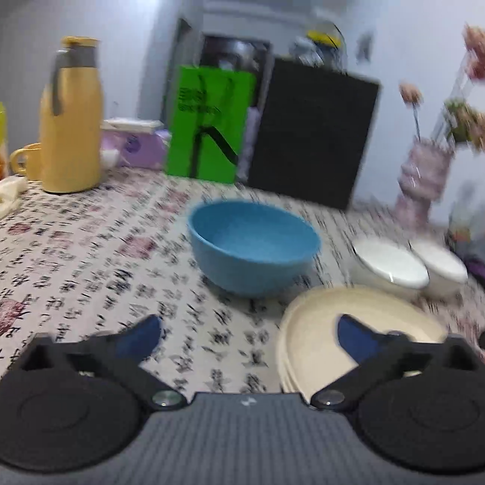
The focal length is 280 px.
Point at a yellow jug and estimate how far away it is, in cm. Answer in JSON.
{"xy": [71, 113], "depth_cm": 40.3}
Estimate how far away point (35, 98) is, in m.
2.257
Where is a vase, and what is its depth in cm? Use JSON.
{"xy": [424, 174], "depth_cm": 61.7}
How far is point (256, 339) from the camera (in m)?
0.265
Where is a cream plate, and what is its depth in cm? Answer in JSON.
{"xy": [310, 356], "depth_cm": 23.9}
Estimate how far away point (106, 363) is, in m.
0.072
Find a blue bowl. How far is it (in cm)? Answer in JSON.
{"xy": [256, 265], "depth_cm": 25.2}
